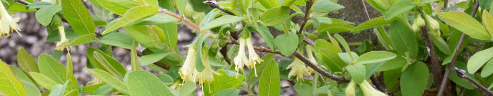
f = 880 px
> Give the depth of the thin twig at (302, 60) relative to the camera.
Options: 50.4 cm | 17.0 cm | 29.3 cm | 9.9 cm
50.4 cm
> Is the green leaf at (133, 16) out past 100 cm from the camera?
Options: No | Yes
No
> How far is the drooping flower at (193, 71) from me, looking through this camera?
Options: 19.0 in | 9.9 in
19.0 in
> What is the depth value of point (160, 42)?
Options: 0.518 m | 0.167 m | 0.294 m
0.518 m
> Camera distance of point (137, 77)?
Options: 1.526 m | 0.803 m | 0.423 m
0.423 m
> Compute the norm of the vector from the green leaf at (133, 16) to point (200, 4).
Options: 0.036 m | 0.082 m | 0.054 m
0.082 m
